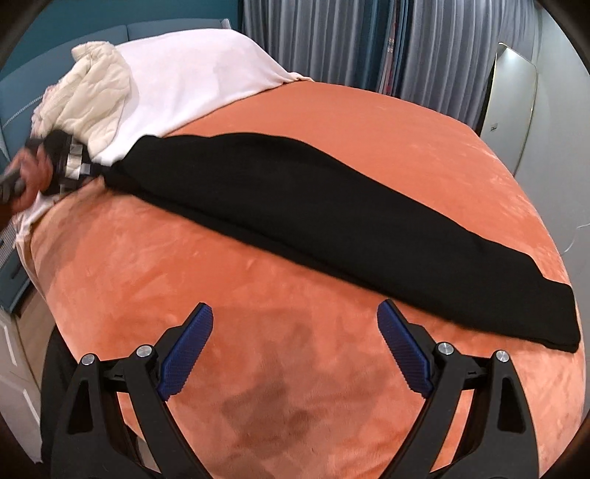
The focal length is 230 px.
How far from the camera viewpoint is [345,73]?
5.262 feet

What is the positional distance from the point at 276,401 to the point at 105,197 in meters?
0.415

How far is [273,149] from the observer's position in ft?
1.167

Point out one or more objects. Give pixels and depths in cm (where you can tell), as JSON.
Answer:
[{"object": "white pillow", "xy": [199, 70], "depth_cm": 63.7}, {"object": "crumpled cream quilt", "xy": [92, 96]}, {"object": "orange bed", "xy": [257, 331], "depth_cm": 17.6}, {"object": "rounded mirror", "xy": [516, 103]}, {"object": "black pants", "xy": [295, 206], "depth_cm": 27.5}, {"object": "teal padded headboard", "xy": [55, 26]}]

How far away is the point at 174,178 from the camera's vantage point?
0.313 metres

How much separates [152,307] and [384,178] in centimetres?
38.5

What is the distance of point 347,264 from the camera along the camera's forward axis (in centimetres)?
22.0

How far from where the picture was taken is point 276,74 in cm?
109.7

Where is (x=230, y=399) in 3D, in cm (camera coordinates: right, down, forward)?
(-4.6, 11.7, 13.3)

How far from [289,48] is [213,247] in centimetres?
230.4

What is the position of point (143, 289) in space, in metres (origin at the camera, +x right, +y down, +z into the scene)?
(-0.151, 0.050, 0.192)

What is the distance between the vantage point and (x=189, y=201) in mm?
277

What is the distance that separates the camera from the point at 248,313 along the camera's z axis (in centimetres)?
18.8

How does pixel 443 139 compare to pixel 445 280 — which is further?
pixel 443 139

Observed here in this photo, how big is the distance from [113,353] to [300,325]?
0.579 feet

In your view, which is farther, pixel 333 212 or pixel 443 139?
pixel 443 139

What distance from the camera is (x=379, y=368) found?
0.500 feet

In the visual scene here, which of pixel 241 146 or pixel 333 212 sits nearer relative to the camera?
pixel 333 212
